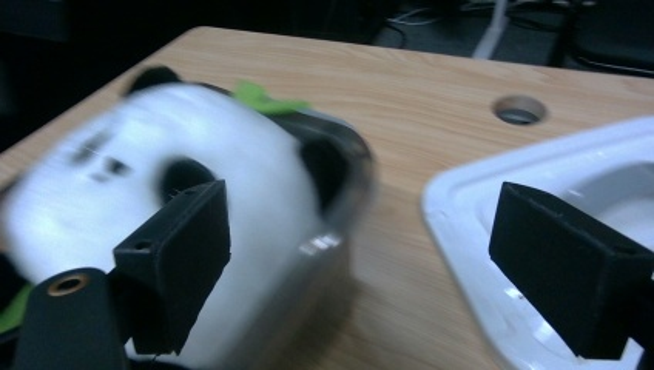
### what is distance of the point at <642, 125> to the camera
28 cm

### From where this photo was taken, how far away is the point at <630, 90>?
32 cm

### Which of the two, the point at <522, 51> or the point at <202, 199>, is further from the camera?
the point at <522, 51>

### So which is further, the point at <332, 50> or the point at <440, 319>?
the point at <332, 50>

### I'm wondering how far the point at <202, 199> is from the point at <522, 51>.
177 cm

### What's the straight distance from the point at <440, 319> over to the point at <332, 50>?
38 cm

### distance camera the point at <261, 218>
15 cm

### how far away is the point at <261, 218> from the point at <642, 125>
33 cm

